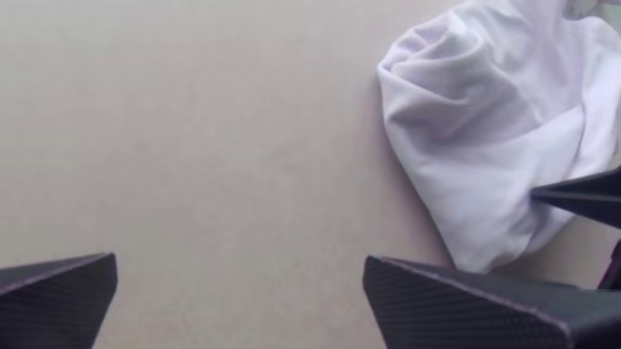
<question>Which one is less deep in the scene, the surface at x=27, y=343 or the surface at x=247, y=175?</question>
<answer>the surface at x=27, y=343</answer>
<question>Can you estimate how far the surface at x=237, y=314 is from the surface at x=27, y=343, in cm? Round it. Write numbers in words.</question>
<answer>fifteen centimetres</answer>
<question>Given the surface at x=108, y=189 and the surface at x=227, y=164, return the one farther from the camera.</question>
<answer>the surface at x=227, y=164</answer>
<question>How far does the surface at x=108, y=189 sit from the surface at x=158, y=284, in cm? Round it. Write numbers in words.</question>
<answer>five centimetres</answer>
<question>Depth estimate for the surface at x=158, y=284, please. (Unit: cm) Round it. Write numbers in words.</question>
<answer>nineteen centimetres</answer>
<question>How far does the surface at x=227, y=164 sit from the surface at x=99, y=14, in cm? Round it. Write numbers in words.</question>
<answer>eleven centimetres</answer>
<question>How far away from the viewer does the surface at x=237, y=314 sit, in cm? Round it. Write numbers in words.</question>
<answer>twenty centimetres</answer>
